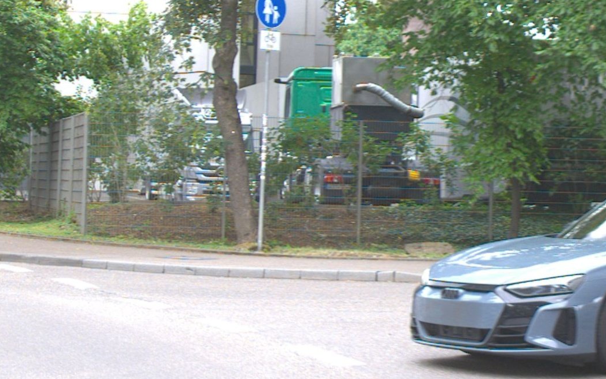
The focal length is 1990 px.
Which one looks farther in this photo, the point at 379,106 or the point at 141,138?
the point at 379,106

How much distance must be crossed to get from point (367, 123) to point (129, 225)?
17.5 feet

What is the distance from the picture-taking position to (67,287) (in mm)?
24174

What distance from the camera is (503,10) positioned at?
95.7 feet

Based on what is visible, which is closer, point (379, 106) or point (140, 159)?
point (140, 159)

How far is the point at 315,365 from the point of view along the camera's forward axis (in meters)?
15.4

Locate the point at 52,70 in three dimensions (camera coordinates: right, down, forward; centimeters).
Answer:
(-509, -240, 4019)

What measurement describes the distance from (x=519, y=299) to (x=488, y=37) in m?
17.0

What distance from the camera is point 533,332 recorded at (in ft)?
47.0

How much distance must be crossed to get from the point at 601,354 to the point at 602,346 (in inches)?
2.4

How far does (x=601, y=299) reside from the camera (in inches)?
559

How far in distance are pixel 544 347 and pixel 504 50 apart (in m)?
18.1

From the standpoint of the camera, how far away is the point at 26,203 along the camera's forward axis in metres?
43.4

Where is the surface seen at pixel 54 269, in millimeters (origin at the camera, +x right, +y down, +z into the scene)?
(-3437, 1095, 27386)

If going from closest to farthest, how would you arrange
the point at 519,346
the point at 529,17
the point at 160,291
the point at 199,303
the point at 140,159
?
the point at 519,346, the point at 199,303, the point at 160,291, the point at 529,17, the point at 140,159

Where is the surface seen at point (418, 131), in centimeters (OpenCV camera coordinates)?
(237, -118, 4109)

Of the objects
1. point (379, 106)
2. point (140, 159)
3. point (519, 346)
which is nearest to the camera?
point (519, 346)

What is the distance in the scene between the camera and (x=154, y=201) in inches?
1505

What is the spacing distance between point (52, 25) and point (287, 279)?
47.3 feet

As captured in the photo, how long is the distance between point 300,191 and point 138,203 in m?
3.18

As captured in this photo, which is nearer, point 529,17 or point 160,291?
point 160,291

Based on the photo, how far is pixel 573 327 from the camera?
561 inches

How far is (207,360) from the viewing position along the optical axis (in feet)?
52.3
